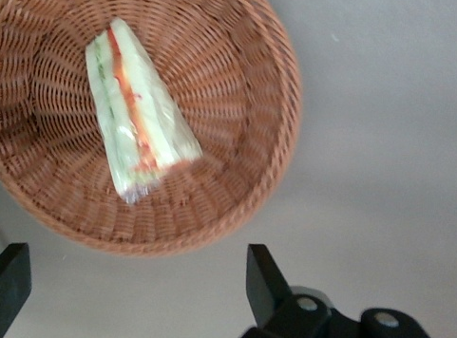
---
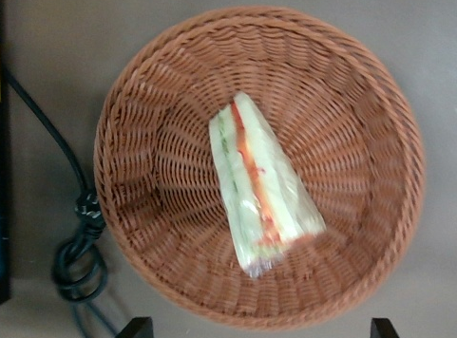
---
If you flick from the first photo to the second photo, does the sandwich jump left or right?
Right.

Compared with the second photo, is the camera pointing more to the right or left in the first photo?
Right.

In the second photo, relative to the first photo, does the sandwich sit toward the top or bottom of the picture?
Bottom.

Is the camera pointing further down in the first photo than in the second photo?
Yes.

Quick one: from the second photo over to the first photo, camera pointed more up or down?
Down.

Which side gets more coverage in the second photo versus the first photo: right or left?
Left.

